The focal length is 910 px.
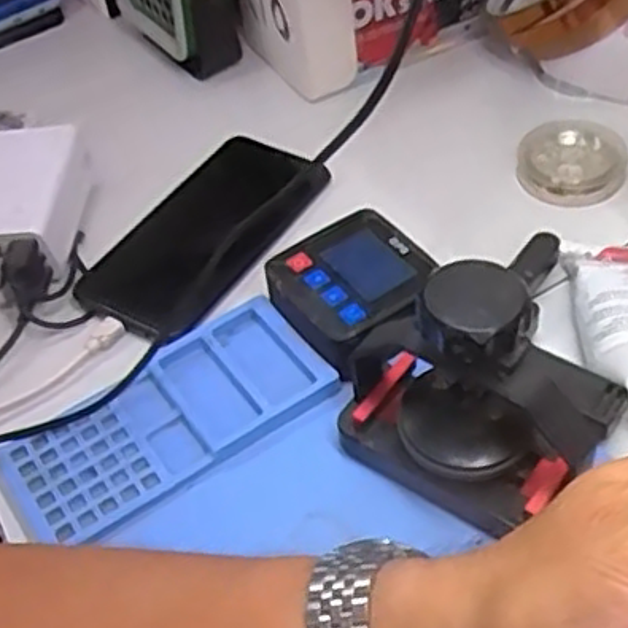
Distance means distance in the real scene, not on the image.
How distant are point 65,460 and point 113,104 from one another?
0.316m

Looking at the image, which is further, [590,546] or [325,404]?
[325,404]

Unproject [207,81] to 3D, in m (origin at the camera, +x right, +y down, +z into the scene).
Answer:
(-0.074, -0.161, 0.649)

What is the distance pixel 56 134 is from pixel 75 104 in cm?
12.4

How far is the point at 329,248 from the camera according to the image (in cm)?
45.6

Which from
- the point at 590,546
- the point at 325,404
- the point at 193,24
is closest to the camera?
the point at 590,546

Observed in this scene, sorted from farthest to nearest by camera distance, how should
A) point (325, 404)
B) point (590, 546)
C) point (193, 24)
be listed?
point (193, 24) > point (325, 404) > point (590, 546)

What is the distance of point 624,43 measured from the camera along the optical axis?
1.800 feet

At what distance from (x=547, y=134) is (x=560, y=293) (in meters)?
0.118

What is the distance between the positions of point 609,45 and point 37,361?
0.378 m

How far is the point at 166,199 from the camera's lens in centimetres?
54.5

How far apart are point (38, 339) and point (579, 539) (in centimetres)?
33.9

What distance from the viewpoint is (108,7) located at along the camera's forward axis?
2.346 ft

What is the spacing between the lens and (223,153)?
1.870 ft

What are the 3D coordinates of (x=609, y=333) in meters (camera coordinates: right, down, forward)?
(0.135, 0.009, 0.408)

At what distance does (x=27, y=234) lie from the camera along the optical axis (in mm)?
487

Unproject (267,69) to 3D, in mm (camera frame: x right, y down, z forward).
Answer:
(-31, -167, 636)

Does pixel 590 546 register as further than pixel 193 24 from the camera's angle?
No

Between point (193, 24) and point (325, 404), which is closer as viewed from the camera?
point (325, 404)

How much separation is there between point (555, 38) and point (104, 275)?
0.300m

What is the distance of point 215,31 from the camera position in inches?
24.66

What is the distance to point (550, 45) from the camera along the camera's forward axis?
0.555 m

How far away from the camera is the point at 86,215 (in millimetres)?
541
